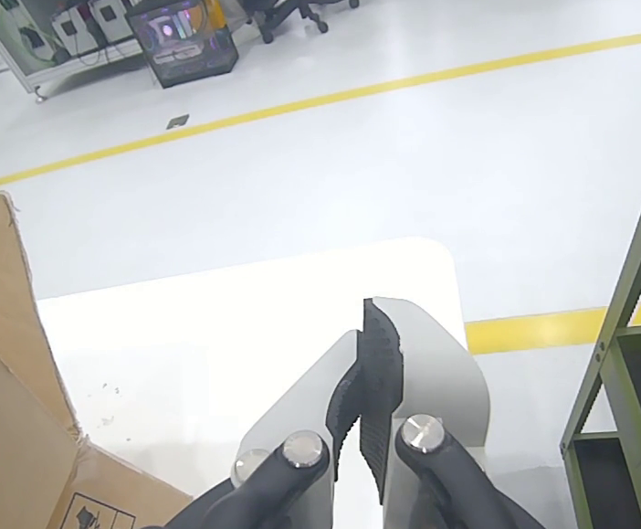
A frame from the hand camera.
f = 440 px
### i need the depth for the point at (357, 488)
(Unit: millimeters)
310 millimeters

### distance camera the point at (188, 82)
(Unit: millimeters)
2897 millimeters

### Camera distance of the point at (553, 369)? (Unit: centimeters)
93.7 centimeters

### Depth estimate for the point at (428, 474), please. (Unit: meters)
0.076 meters

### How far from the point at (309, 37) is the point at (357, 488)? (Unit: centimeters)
294.0 centimeters

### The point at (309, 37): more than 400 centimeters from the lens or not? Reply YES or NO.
NO

